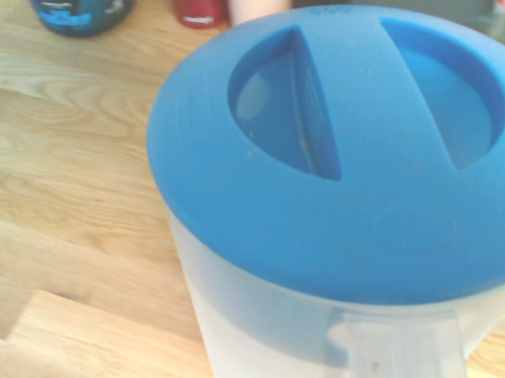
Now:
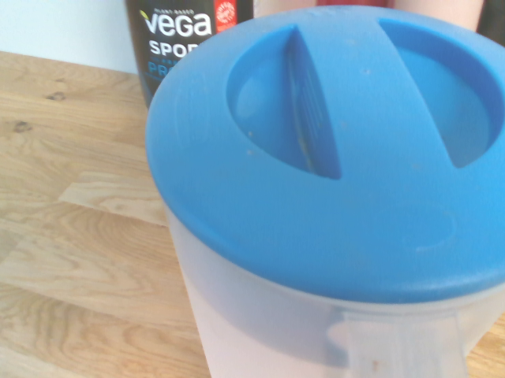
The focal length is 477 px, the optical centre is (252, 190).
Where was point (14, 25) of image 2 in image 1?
out of view
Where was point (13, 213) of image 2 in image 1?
out of view
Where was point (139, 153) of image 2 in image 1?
[24, 33]
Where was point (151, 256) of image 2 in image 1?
[24, 122]
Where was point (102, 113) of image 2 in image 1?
out of view
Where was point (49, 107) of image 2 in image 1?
out of view
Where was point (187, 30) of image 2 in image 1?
out of view
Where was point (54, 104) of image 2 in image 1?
out of view
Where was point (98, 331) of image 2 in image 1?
out of view
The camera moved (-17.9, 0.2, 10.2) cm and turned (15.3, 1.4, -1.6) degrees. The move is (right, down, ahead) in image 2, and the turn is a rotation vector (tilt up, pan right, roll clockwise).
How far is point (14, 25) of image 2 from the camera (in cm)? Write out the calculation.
In image 1: out of view, so can't triangulate
Depth ~ 68.8 cm
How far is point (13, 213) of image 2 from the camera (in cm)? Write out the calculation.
In image 1: out of view, so can't triangulate
Depth ~ 48.5 cm
